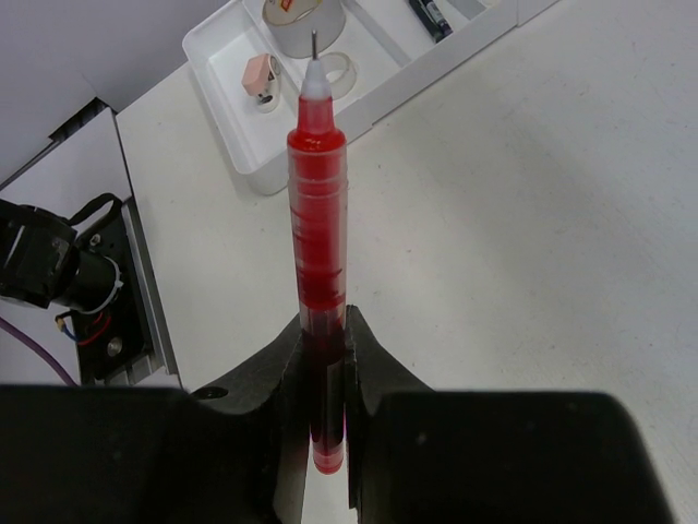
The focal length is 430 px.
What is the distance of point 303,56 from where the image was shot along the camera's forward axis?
0.489 metres

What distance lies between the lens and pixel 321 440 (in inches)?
4.42

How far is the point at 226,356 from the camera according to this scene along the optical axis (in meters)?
0.393

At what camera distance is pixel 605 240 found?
0.310m

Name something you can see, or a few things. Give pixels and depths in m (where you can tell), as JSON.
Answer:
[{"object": "red pen", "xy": [314, 217], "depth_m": 0.072}, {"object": "tan tape roll", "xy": [308, 21], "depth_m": 0.456}, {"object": "dark pen", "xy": [431, 11]}, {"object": "small clear roll", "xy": [336, 71]}]

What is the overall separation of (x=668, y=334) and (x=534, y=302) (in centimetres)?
8.3

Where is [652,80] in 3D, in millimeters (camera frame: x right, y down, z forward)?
(243, -151, 339)

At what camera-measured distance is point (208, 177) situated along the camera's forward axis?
488mm

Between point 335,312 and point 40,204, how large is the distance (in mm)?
670

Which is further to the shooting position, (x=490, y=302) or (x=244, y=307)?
(x=244, y=307)

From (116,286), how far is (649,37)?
21.64 inches

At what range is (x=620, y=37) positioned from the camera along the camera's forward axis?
36.3cm

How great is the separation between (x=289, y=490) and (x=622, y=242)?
1.020ft

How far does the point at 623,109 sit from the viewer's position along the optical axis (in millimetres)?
340

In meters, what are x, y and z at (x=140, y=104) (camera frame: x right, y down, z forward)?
(-0.294, -0.230, 0.594)

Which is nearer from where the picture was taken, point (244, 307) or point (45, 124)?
point (244, 307)

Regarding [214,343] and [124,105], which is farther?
[124,105]

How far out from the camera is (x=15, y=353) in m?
0.508
